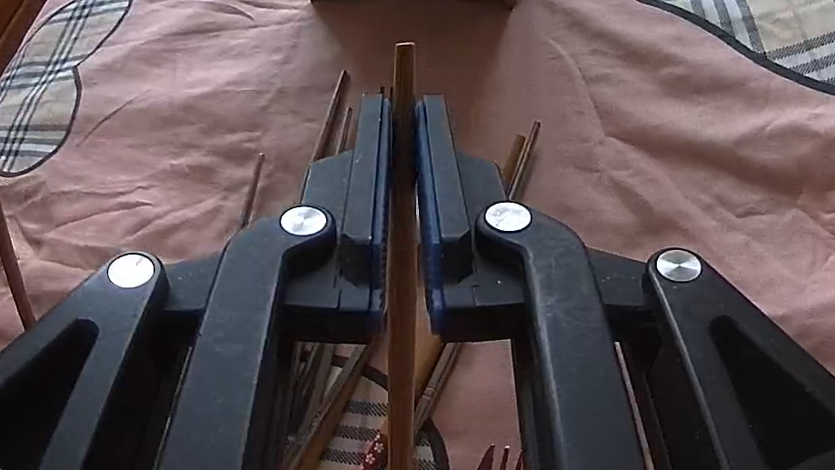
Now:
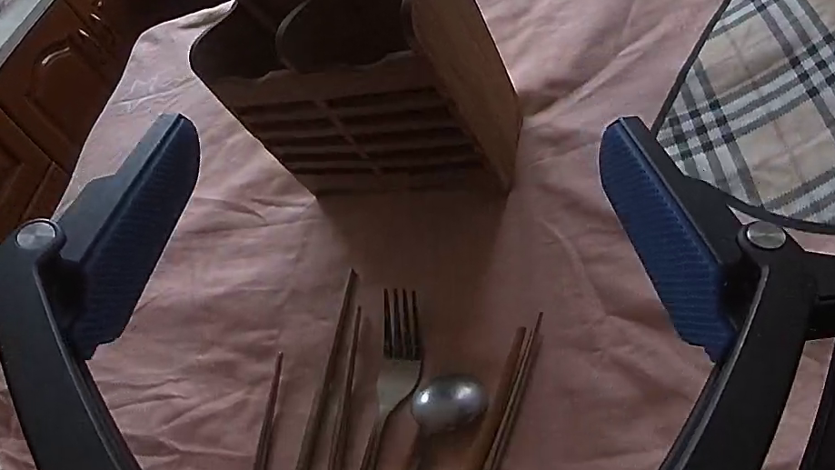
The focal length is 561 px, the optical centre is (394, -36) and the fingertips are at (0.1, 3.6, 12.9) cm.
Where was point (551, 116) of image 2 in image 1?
out of view
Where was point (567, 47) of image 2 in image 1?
out of view
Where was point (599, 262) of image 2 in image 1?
[601, 82]
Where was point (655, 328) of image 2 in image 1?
[655, 156]
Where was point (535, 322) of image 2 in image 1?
[532, 132]
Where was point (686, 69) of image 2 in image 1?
out of view
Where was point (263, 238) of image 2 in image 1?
[251, 39]
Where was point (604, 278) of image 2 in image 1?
[606, 99]
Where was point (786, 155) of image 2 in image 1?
[790, 12]
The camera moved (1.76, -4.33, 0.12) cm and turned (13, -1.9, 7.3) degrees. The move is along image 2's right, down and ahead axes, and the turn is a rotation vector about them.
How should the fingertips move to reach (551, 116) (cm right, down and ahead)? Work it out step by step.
In image 1: out of view, so can't triangulate
Estimated depth ≈ 30.3 cm
Right of the camera ≈ 9.0 cm
Down from the camera ≈ 8.7 cm
From the fingertips = (right, down, depth) - fingertips = (9.0, 8.7, 30.3) - (0.1, 3.6, 12.9) = (8.9, 5.1, 17.4) cm
Between the fingers? no
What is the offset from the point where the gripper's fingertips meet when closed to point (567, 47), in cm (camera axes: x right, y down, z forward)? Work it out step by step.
In image 1: out of view, so can't triangulate
Estimated depth ≈ 33.6 cm
Right of the camera ≈ 10.8 cm
Down from the camera ≈ 5.2 cm
From the fingertips = (right, down, depth) - fingertips = (10.8, 5.2, 33.6) - (0.1, 3.6, 12.9) = (10.7, 1.6, 20.7) cm
Between the fingers? no
